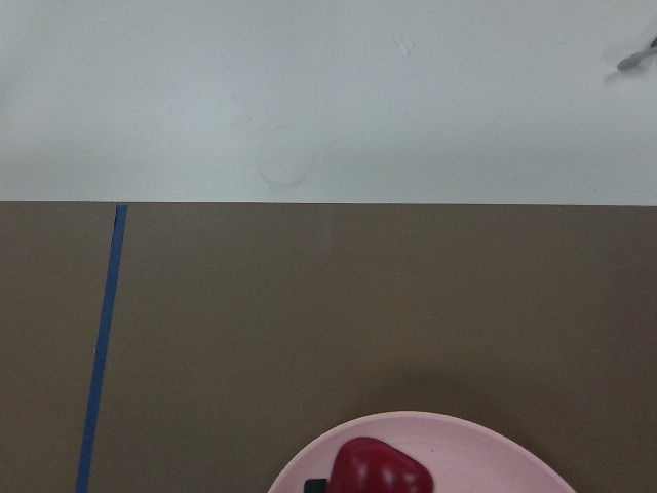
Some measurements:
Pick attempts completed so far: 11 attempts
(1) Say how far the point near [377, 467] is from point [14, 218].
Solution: 14.2 inches
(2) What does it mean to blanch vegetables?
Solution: Boiling them briefly, then cooling them in ice water.
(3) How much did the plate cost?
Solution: The photo doesn't show what the plate cost, so I can't tell.
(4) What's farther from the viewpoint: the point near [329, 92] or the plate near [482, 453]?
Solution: the point near [329, 92]
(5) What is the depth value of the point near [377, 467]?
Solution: 10.1 inches
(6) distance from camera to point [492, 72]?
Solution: 15.9 inches
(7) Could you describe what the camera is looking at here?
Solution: A brown surface fills the lower part of the view, with a blue strip running up its left side and a plain, pale area beyond it. At the bottom edge is part of a pink plate with a shiny dark red object on it, next to something small and black.
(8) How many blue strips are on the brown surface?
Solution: There is one blue strip.
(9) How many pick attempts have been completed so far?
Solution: 11 attempts have been completed so far.
